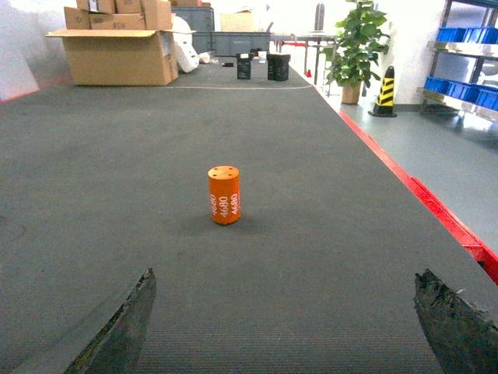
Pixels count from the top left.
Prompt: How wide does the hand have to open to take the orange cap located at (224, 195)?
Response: 4.3 cm

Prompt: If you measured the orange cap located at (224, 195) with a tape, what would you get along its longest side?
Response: 8.7 cm

